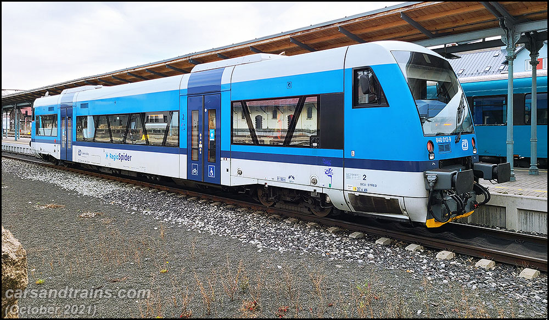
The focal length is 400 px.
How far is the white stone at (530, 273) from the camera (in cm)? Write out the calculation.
Edge pixels: (520, 272), (538, 276)
True size ≈ 24.5 cm
Size in the image = √((538 - 520)² + (276 - 272)²) = 18 px
Depth = focal length · true size / size in the image = 400 · 24.5 / 18 = 544.4 cm
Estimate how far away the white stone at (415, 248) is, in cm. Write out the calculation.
Edge pixels: (405, 247), (423, 250)
True size ≈ 28.8 cm
Size in the image = √((423 - 405)² + (250 - 247)²) = 18 px
Depth = focal length · true size / size in the image = 400 · 28.8 / 18 = 640.0 cm
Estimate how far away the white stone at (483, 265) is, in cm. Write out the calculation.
Edge pixels: (476, 262), (494, 266)
True size ≈ 26.0 cm
Size in the image = √((494 - 476)² + (266 - 262)²) = 18 px
Depth = focal length · true size / size in the image = 400 · 26.0 / 18 = 577.8 cm
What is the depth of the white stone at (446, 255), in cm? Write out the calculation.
Edge pixels: (435, 255), (455, 255)
True size ≈ 28.7 cm
Size in the image = 455 - 435 = 20 px
Depth = focal length · true size / size in the image = 400 · 28.7 / 20 = 574.0 cm
